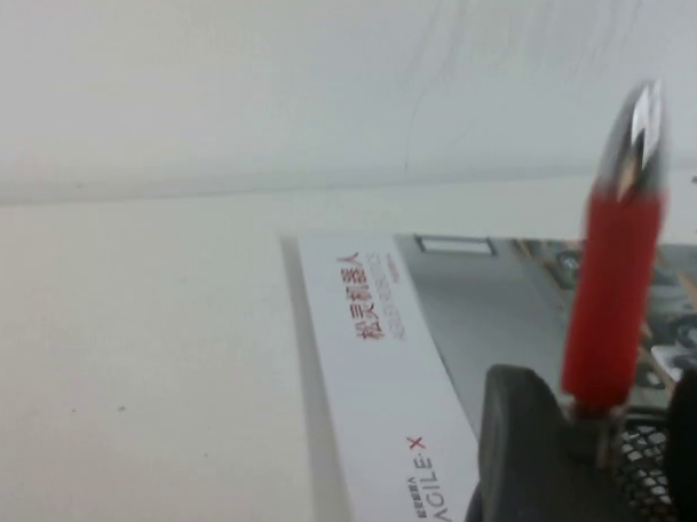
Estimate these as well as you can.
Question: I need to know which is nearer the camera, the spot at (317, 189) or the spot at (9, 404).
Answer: That's the spot at (9, 404).

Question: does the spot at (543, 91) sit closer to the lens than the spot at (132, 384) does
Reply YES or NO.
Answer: NO

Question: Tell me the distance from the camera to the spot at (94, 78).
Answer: 37.1 centimeters, roughly.

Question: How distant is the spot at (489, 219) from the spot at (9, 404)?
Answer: They're about 28.7 centimeters apart.

